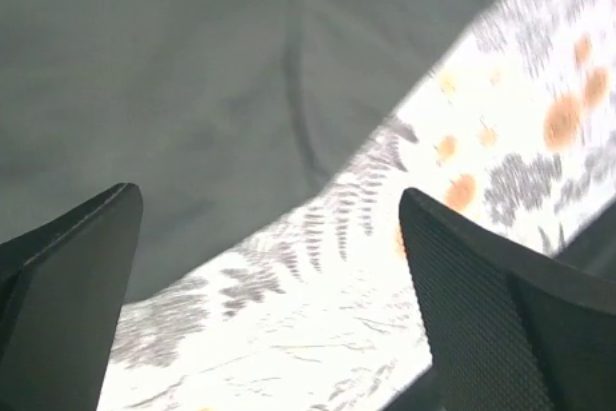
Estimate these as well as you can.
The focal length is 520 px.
Carrying the floral cloth @ (276, 348) to the grey cloth @ (182, 3) means a horizontal move to the left in the frame.
In this shot, the vertical image direction of the floral cloth @ (276, 348) with respect to the grey cloth @ (182, 3) is down.
